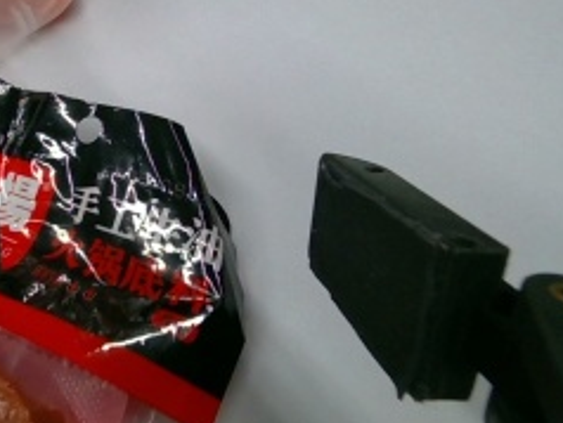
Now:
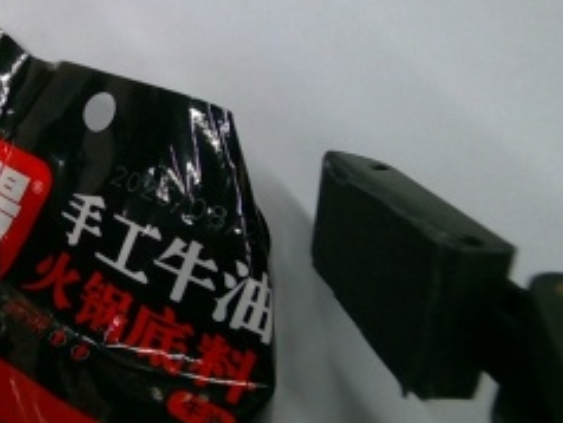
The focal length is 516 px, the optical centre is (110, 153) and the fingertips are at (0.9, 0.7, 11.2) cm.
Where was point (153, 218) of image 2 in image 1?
[135, 196]
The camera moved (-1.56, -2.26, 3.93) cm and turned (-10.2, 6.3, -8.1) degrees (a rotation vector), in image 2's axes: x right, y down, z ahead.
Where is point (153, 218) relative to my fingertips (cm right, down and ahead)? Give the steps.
Match in image 1: (135, 196)
Lens distortion: small
With the camera's turn undone = (135, 196) rotated by (10.2, -6.3, 8.1) degrees = (78, 103)
Disparity in y = 103 - 218 = -115 px
Pixels from centre = 103 - 153 = -50 px
Depth = (focal length * move down - pixels from centre * move ahead) / disparity = (516 * (-2.26) - (-50) * 3.93) / (-115) = (-1166.16 - (-196.5)) / (-115) = -969.66 / (-115) = 8.4 cm
Right of the camera = (x - centre x) * depth / focal length = (153 - 110) * 8.4 / 516 = 0.7 cm
Down from the camera = (y - centre y) * depth / focal length = (218 - 153) * 8.4 / 516 = 1.1 cm
From the fingertips = (right, down, depth) - fingertips = (0.7, 1.1, 8.4) - (0.9, 0.7, 11.2) = (-0.2, 0.4, -2.8) cm
Would the fingertips close on that exact spot? maybe
